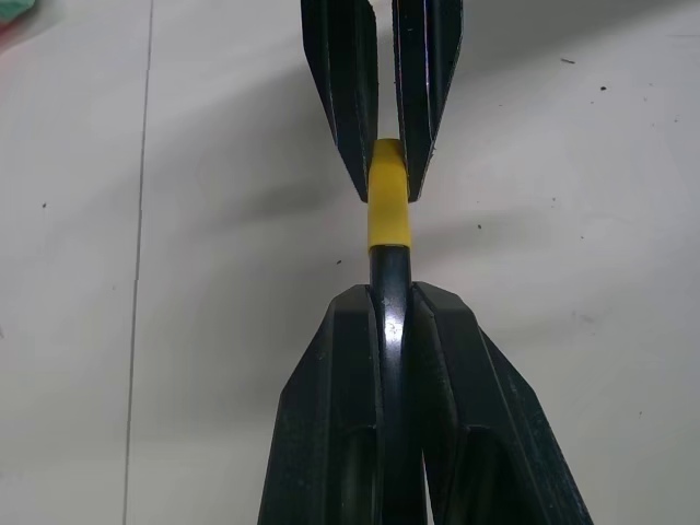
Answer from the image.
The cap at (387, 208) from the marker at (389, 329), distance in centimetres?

3.0 cm

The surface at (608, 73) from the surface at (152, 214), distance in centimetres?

22.2 cm

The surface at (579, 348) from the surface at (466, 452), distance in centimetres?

9.7 cm

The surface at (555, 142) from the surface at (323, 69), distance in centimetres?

10.6 cm

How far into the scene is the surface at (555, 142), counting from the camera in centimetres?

It's 16.4 cm away.

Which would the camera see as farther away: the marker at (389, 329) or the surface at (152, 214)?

I think the surface at (152, 214).

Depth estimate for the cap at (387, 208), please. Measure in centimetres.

Roughly 10.3 cm.

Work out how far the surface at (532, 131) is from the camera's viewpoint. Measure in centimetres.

The surface at (532, 131) sits about 16.8 cm away.

